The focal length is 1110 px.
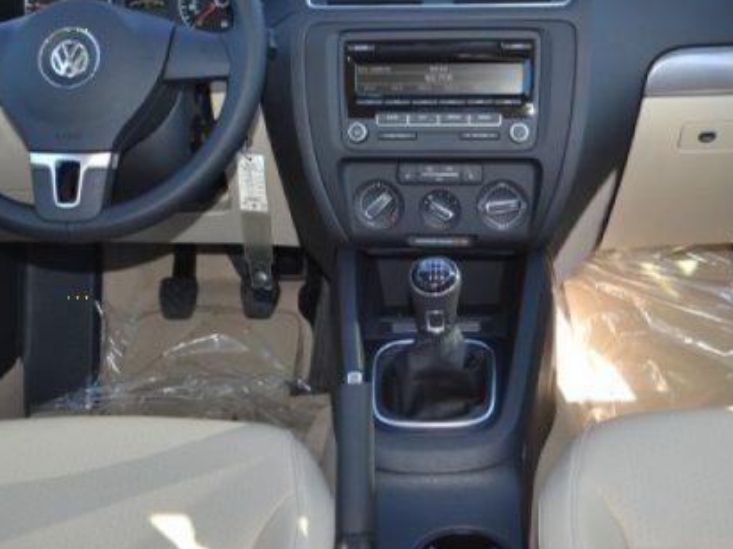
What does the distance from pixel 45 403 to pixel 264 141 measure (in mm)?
1110

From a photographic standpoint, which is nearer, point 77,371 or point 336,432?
point 336,432

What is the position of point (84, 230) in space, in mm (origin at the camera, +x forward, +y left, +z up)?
(1750, 435, 69)

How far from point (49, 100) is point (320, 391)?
4.16 feet

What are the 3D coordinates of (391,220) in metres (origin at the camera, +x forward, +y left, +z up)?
(2.23, -0.05, 0.11)

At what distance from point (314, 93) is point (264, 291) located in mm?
880

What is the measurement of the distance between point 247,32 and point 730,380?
1623 mm

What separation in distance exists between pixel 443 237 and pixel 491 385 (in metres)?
0.31

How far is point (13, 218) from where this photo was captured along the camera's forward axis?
1.75 m

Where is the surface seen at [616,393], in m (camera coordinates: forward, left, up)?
(2.73, -0.61, -0.29)

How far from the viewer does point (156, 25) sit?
179 centimetres

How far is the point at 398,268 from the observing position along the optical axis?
2417mm

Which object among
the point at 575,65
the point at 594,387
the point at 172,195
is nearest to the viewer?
the point at 172,195

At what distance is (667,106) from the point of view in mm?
2126

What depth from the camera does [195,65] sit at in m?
1.77

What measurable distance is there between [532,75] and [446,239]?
38 cm

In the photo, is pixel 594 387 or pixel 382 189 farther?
pixel 594 387

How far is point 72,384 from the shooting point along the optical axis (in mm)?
2919

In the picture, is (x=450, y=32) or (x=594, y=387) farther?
(x=594, y=387)

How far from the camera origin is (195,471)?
1.67 meters

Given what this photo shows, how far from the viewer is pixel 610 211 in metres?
2.38

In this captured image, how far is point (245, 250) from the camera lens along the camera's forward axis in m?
2.43

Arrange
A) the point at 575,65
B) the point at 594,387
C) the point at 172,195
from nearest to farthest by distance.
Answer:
the point at 172,195 → the point at 575,65 → the point at 594,387
